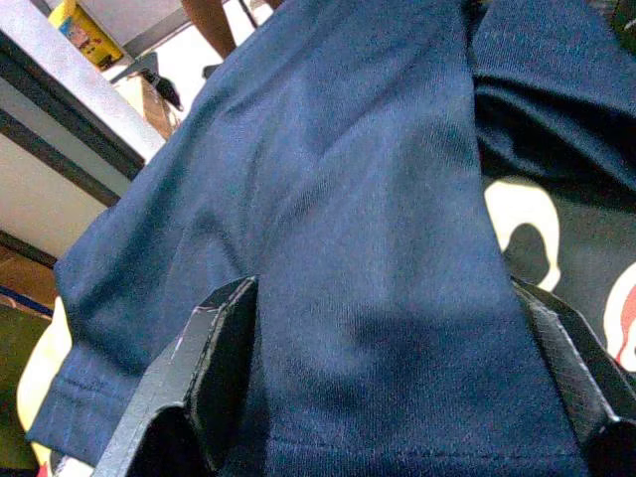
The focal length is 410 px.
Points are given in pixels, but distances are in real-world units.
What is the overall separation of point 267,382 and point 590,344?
0.214 ft

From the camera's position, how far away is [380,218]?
8.9cm

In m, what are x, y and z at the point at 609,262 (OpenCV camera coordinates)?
(0.072, 0.006, 0.100)

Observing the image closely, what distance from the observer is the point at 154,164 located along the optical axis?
15.5 cm

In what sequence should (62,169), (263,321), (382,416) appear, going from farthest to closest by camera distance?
(62,169) → (263,321) → (382,416)

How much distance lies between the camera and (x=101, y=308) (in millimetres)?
140

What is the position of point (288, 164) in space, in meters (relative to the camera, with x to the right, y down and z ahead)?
(-0.009, -0.021, 0.115)

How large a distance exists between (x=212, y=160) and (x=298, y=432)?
9.9cm

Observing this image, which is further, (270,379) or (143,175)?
(143,175)

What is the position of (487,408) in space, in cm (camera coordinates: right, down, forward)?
(3.1, 3.2, 7.4)

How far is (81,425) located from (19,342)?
0.374 feet

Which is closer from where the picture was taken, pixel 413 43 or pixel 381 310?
pixel 381 310

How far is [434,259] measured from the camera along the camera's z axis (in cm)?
8.4

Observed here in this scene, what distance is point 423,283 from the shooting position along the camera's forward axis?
82mm

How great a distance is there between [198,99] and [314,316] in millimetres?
119

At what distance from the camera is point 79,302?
0.457 feet

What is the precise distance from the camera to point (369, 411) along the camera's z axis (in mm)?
77

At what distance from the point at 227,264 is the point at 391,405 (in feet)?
0.215

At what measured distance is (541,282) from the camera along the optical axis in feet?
0.340

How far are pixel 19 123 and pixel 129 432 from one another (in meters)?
0.766

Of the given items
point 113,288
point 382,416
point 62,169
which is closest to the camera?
point 382,416

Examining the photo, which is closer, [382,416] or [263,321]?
[382,416]

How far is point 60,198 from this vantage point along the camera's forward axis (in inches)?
29.83
